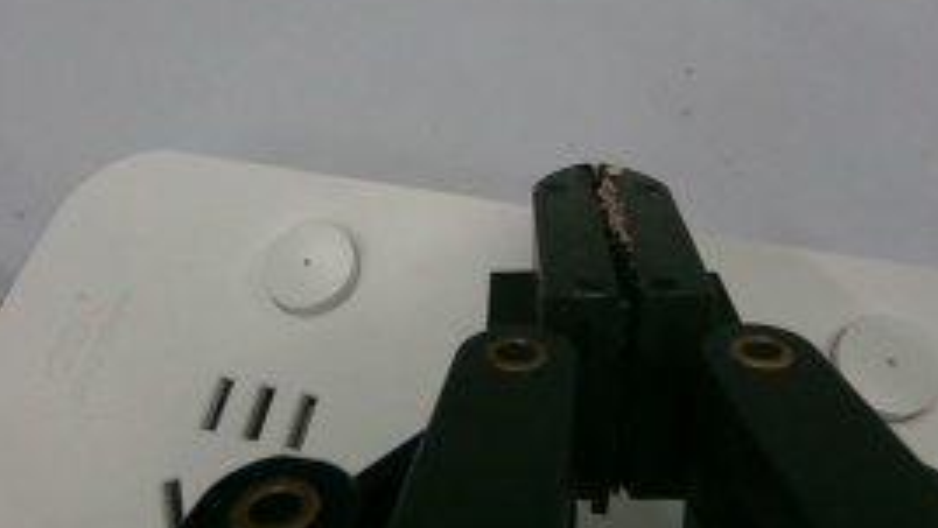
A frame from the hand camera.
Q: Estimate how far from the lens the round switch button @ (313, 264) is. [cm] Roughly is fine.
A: Its depth is about 11cm.
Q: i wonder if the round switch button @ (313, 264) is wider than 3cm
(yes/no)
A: no
